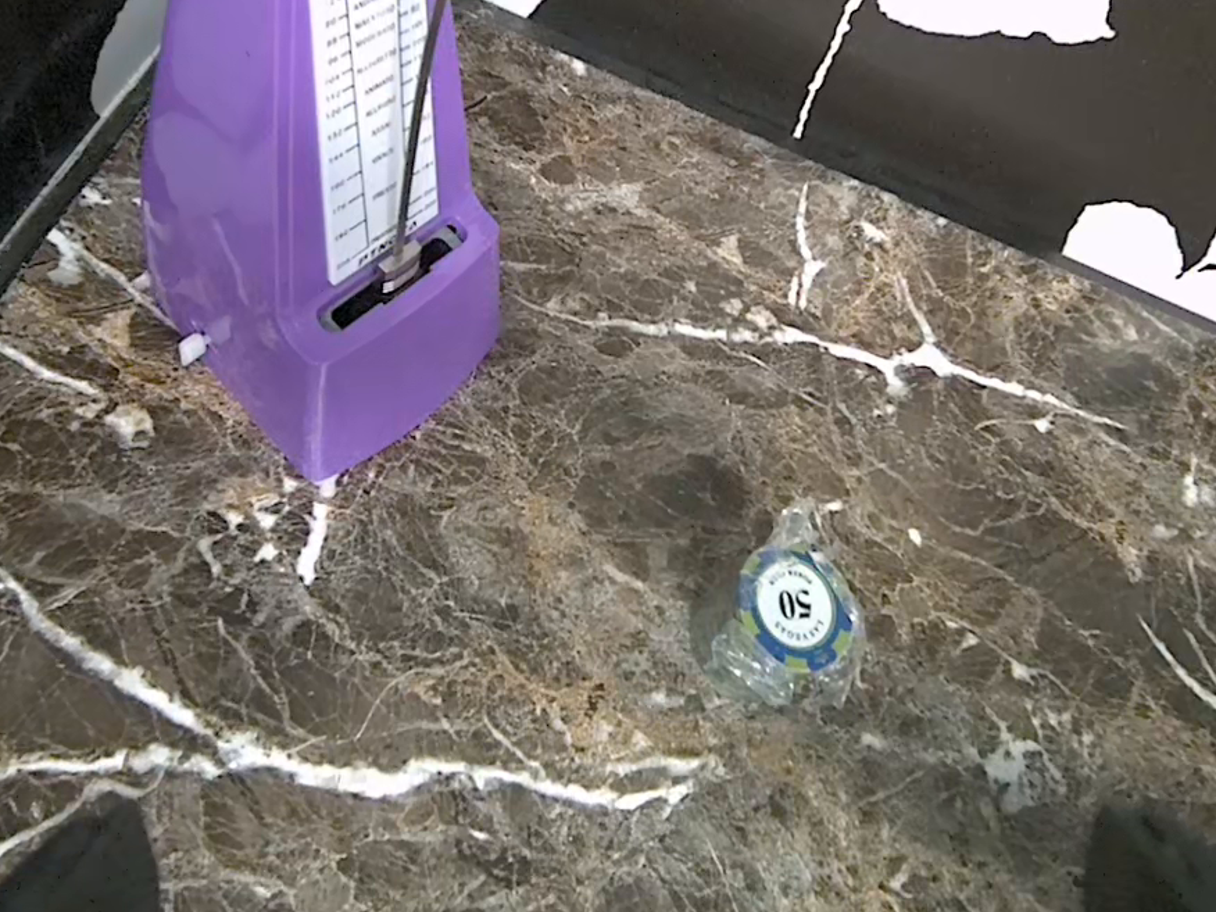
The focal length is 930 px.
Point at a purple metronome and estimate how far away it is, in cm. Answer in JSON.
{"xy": [342, 304], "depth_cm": 29.3}
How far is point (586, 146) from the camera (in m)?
0.437
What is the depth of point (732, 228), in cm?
43.8
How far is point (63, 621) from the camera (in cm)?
28.5
